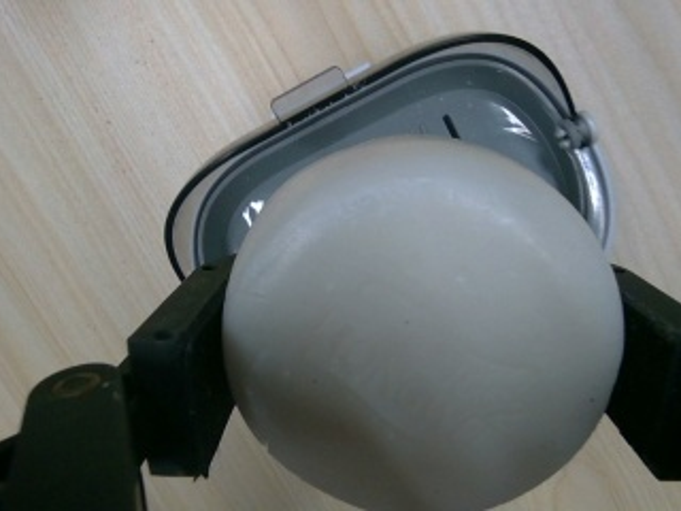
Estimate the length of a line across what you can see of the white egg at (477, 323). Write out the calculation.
Actual span ≈ 6.4 cm
Edge pixels: (224, 323), (622, 323)
Span in the image = 622 - 224 = 398 px
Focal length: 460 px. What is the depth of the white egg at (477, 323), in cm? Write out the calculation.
Distance from the camera = focal length × actual span / span in the image = 460 × 6.4 / 398 = 7.4 cm
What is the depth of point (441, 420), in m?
0.07
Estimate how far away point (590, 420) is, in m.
0.07
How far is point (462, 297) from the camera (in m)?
0.07
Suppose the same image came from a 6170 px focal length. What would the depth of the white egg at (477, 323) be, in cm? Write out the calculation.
Distance from the camera = focal length × actual span / span in the image = 6170 × 6.4 / 398 = 99.2 cm
